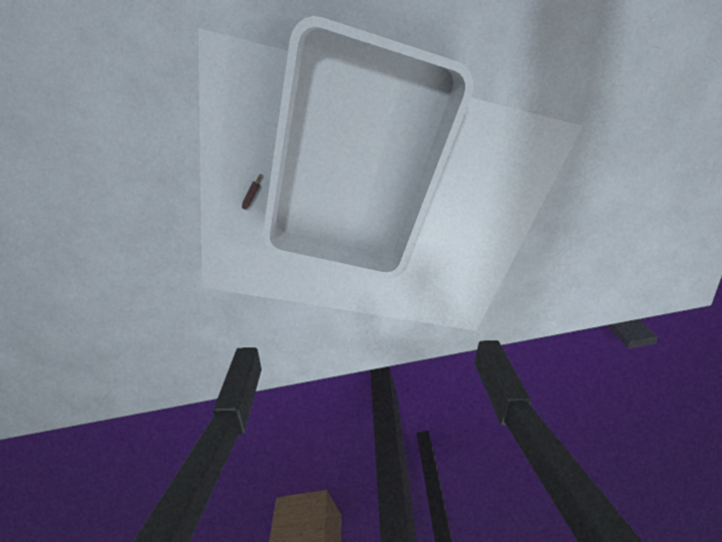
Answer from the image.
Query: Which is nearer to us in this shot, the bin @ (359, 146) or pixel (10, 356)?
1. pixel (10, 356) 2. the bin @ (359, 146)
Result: 2
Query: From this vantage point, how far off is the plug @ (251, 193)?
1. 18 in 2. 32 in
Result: 1
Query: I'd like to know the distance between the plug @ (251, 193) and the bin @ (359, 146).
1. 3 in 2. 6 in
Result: 2
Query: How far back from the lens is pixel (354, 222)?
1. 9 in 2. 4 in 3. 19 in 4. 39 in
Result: 3
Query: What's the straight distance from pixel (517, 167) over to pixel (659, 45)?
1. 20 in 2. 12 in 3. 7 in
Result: 3
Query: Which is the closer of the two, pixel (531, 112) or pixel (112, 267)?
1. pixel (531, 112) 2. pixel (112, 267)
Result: 1
